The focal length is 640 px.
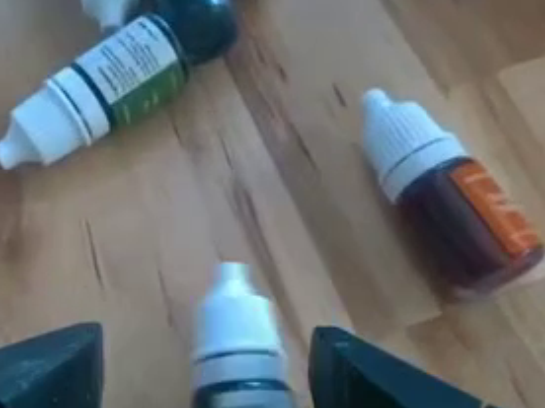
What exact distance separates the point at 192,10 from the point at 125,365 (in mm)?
83

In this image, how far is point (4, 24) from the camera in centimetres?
17.0

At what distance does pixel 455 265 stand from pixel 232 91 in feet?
0.221

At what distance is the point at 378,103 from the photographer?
0.147 m

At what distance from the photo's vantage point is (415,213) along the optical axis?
13.6 cm

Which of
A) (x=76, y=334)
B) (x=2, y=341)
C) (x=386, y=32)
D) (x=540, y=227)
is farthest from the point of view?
(x=386, y=32)

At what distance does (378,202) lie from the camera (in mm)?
149

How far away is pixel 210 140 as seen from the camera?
0.154 meters

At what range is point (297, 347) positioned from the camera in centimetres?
13.2

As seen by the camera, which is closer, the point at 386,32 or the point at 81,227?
the point at 81,227

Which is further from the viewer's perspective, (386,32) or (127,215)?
(386,32)

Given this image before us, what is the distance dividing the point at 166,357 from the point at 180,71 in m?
0.065

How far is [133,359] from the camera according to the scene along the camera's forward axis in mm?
128

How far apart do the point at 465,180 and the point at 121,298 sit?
72 mm

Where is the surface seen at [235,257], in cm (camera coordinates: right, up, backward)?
(-0.8, -1.2, -14.0)

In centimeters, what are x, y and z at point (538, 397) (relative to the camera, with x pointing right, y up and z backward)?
(4.9, -3.7, -13.0)

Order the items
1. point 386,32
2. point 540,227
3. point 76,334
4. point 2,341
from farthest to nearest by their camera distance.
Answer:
point 386,32 > point 540,227 > point 2,341 > point 76,334

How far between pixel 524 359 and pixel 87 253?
91 millimetres

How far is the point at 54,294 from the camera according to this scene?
13.3 centimetres

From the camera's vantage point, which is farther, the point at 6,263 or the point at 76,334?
the point at 6,263

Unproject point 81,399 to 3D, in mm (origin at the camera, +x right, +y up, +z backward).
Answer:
(-26, -27, -83)

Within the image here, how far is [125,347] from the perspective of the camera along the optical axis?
0.423ft

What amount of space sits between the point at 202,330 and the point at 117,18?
0.082 metres
